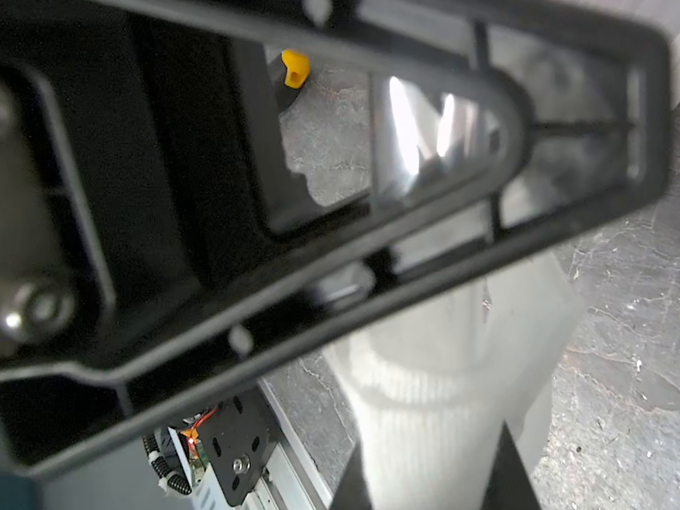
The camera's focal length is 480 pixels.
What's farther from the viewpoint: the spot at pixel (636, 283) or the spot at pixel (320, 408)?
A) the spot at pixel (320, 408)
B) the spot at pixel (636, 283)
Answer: A)
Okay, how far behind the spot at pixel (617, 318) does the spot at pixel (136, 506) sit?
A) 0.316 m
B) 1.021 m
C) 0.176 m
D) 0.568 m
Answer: A)
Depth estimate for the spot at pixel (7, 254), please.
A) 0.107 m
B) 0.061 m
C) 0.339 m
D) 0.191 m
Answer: B)
